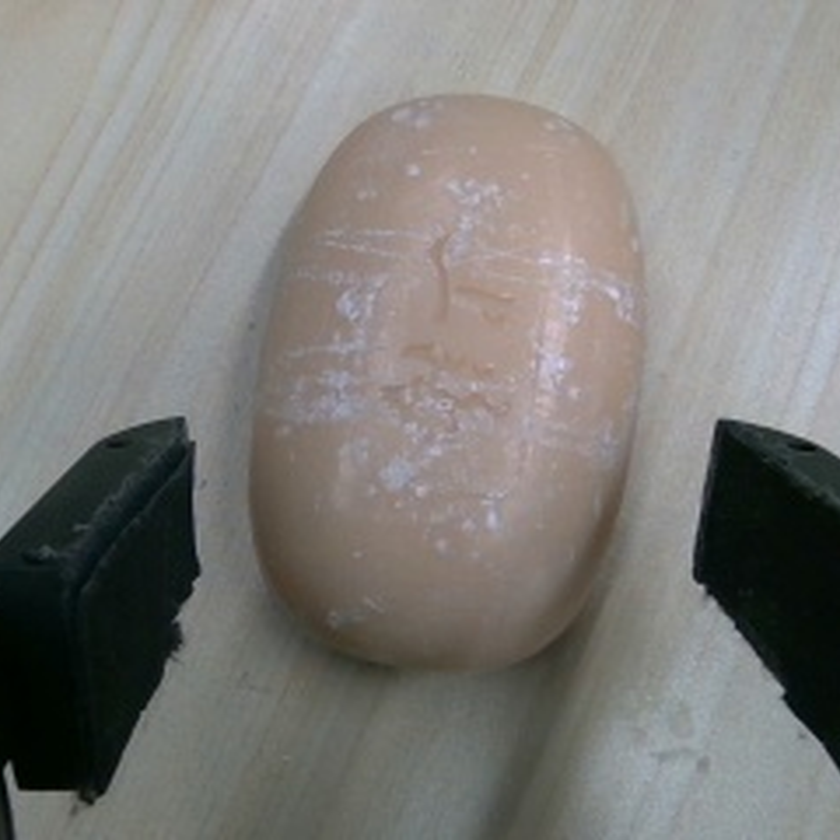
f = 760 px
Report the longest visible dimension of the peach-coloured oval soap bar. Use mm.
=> ~91 millimetres
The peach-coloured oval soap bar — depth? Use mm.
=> ~109 millimetres
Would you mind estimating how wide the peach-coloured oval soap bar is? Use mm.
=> ~56 millimetres
